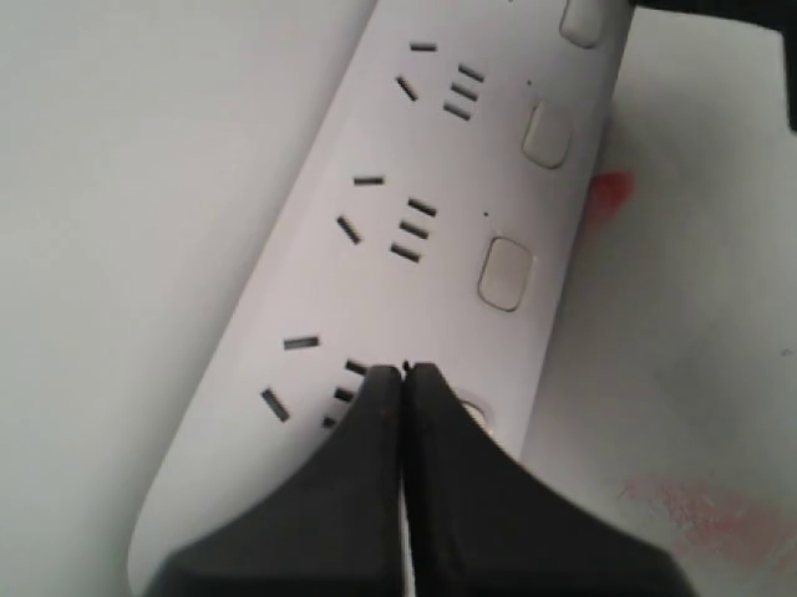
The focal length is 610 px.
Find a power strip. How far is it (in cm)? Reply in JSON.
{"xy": [421, 241], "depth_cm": 15.8}
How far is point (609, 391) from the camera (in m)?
0.20
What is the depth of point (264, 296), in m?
0.14
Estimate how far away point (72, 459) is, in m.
0.15
